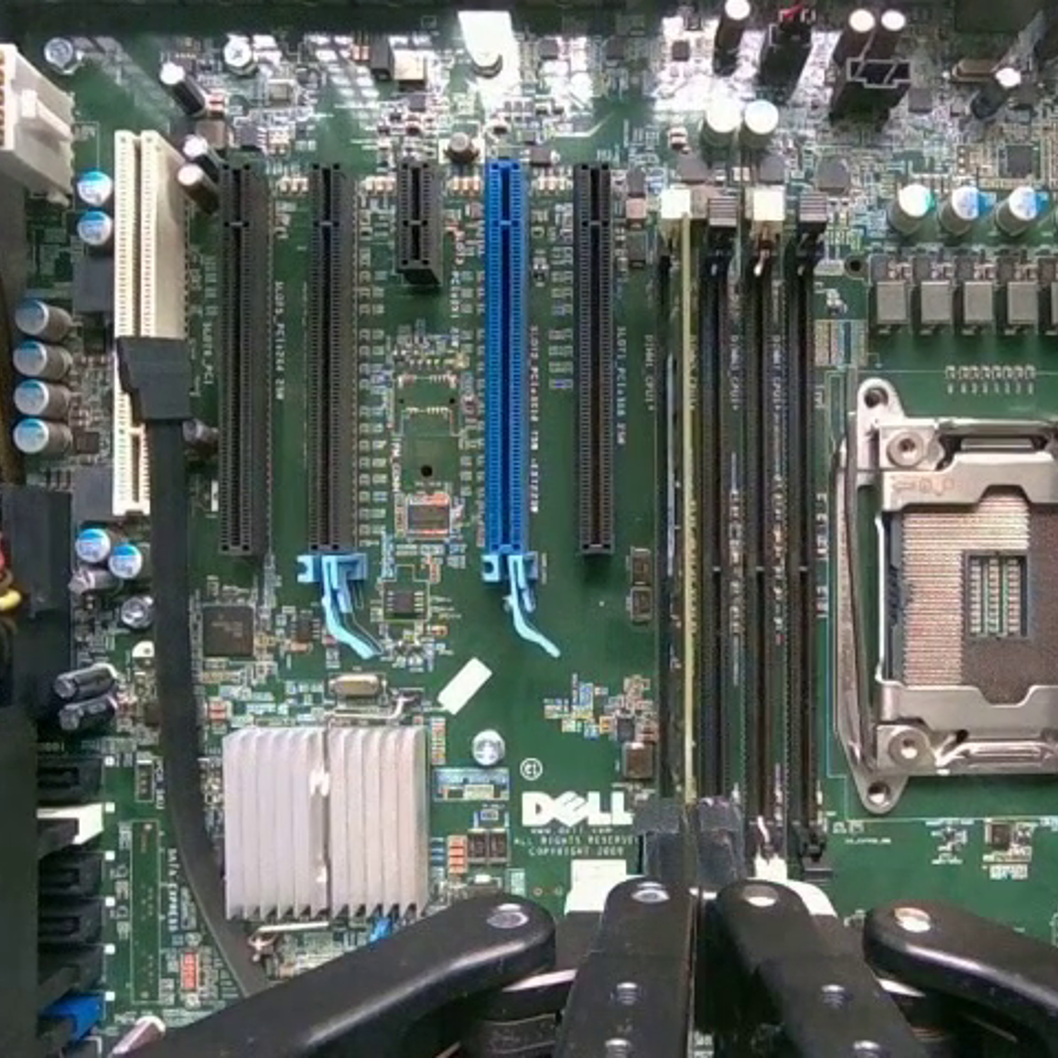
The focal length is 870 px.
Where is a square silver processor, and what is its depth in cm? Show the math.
Position in the image: (990, 627)
Endpoints: (992, 419), (998, 772)
Apparent span = √((998 - 992)² + (772 - 419)²) = 353 px
Real span ≈ 8.3 cm
Depth = focal length × real span / apparent span = 870 × 8.3 / 353 = 20.5 cm
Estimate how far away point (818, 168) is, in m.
0.21
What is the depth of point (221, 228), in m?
0.20
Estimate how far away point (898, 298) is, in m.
0.20
